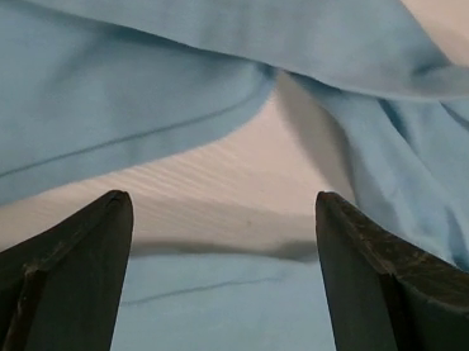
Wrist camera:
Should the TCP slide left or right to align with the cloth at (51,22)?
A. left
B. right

A

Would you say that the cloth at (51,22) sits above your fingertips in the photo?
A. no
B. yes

B

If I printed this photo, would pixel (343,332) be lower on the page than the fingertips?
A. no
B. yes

B

